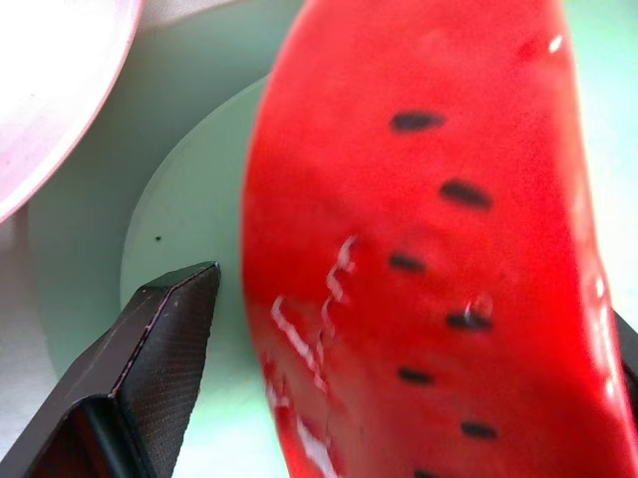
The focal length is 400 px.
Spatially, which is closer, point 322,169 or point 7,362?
point 322,169

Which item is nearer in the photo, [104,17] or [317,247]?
[317,247]

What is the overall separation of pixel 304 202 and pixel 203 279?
0.033 m

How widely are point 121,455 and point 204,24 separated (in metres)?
0.108

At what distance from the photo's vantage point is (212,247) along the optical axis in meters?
0.106

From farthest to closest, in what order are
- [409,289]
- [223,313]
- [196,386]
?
[223,313] → [196,386] → [409,289]

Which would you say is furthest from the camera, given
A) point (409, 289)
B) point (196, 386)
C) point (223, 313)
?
point (223, 313)

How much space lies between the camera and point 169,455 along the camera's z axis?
7.0cm

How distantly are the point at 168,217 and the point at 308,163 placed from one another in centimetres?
5.4

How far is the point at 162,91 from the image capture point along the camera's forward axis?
0.106m

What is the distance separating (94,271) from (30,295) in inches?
0.65

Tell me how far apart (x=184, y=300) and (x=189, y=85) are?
0.063 meters

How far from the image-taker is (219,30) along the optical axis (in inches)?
4.39

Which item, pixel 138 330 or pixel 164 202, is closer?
pixel 138 330

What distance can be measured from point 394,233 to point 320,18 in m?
0.038

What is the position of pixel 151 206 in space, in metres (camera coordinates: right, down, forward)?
(-0.044, -0.009, 0.103)

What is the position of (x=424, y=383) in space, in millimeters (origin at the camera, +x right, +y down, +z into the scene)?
(16, 22, 60)

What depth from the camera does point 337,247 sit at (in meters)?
0.066

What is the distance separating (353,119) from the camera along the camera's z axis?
0.061 meters

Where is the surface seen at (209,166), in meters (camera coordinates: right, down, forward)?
(-0.030, -0.021, 0.107)

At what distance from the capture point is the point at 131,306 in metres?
0.072

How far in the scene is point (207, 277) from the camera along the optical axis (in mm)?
88

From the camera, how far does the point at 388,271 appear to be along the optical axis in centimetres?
6.2
